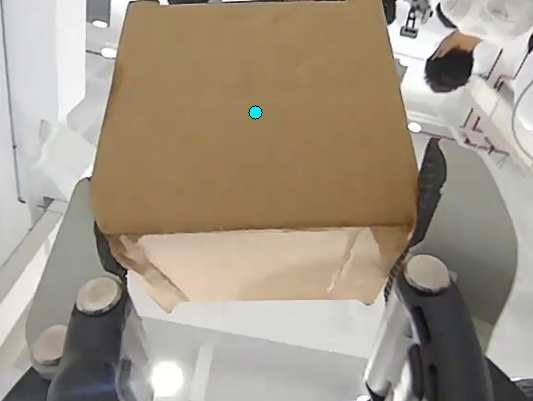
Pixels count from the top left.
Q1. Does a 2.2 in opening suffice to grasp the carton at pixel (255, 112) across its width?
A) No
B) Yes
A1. A

